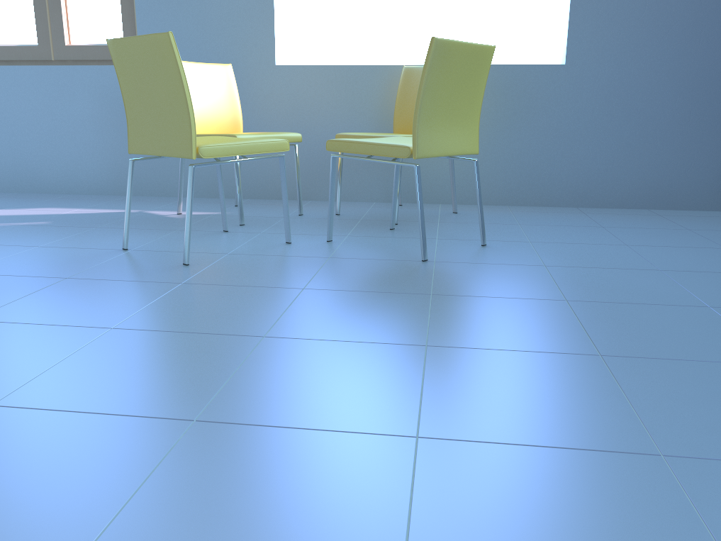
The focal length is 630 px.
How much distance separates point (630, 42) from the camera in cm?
306

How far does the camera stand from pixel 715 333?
4.63 feet

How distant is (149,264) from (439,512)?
1493 mm

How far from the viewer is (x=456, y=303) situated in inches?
63.7

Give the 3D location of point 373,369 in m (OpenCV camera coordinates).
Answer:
(0.03, 0.19, 1.20)

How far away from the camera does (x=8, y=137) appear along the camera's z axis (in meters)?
3.62

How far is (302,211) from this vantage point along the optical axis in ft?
9.73

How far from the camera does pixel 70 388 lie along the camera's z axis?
3.64ft

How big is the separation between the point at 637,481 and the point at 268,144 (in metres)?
1.66

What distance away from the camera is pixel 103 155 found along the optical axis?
356 cm

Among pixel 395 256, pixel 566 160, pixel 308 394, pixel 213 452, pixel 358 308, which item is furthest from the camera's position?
pixel 566 160

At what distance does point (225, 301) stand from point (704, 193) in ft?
8.68

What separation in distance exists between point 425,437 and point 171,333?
26.9 inches

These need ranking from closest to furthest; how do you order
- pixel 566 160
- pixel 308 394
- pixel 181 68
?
pixel 308 394 < pixel 181 68 < pixel 566 160

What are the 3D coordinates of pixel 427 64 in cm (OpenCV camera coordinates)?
(21, -63, 194)

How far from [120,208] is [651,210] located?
2.69 metres

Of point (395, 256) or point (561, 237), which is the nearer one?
point (395, 256)

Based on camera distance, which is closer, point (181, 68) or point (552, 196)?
point (181, 68)

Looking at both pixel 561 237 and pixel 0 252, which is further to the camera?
pixel 561 237

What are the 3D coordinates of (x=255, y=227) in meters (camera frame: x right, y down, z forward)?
(-0.44, -0.18, 2.65)

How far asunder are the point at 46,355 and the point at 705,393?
1246 mm

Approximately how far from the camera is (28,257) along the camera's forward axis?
2096 millimetres

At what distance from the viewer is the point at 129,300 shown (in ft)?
5.34
